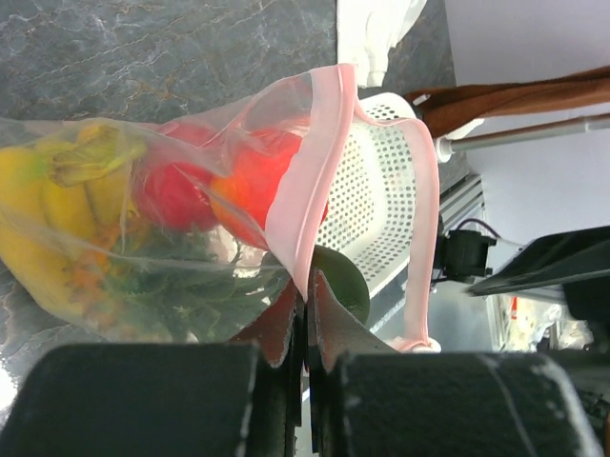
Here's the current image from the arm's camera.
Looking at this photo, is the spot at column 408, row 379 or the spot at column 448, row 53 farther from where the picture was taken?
the spot at column 448, row 53
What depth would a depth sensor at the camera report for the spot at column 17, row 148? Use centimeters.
approx. 30.7cm
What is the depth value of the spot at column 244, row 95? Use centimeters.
approx. 44.9cm
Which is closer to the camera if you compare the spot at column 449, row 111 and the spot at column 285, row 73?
the spot at column 285, row 73
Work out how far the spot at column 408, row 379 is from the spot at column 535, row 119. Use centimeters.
approx. 80.5cm
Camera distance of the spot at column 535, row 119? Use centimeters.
approx. 68.9cm
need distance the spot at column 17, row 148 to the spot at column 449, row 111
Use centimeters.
approx. 54.6cm
